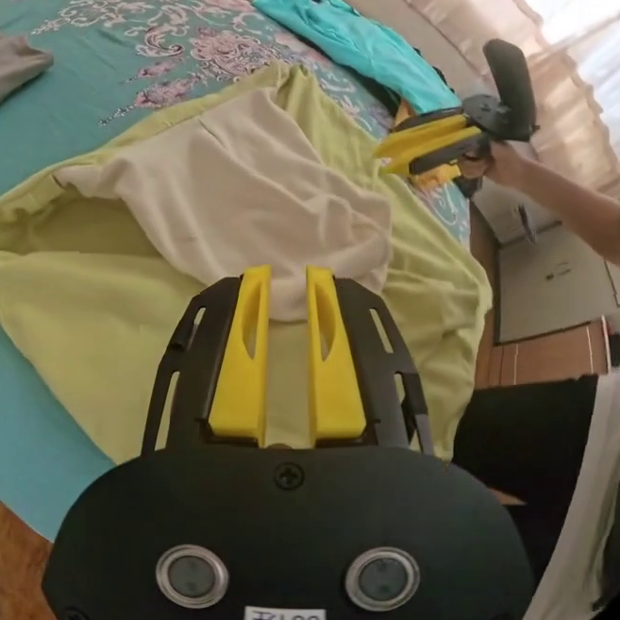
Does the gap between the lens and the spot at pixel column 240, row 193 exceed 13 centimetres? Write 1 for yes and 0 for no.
1

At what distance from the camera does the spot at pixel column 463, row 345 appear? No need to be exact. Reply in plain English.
Approximately 31 centimetres.

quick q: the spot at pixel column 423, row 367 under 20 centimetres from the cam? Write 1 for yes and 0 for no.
0

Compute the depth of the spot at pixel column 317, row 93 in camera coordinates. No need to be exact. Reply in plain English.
31 centimetres.

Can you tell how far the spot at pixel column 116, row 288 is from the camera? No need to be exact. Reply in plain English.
Around 15 centimetres.

